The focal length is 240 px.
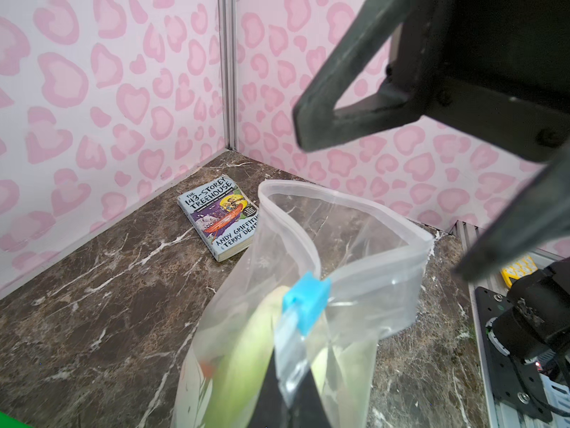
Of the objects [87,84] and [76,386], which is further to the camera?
[87,84]

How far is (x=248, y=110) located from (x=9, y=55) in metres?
0.513

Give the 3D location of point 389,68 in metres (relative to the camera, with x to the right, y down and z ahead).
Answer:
(0.047, -0.062, 0.108)

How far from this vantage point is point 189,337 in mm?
359

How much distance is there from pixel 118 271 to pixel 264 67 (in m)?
0.583

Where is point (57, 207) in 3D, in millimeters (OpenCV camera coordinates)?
(-408, -11, 433)

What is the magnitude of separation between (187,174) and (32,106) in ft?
1.054

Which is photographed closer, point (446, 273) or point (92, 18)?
point (92, 18)

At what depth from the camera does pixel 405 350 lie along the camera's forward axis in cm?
38.3

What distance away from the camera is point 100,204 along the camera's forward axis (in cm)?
50.2

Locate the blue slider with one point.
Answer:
(307, 300)

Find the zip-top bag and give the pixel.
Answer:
[361, 259]

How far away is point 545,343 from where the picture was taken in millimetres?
329

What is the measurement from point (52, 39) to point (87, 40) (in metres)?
0.049

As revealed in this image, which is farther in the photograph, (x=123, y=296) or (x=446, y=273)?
(x=446, y=273)

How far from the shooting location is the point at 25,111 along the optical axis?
0.356 metres

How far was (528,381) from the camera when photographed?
359mm

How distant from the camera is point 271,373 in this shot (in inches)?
2.85

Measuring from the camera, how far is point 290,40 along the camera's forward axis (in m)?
0.605
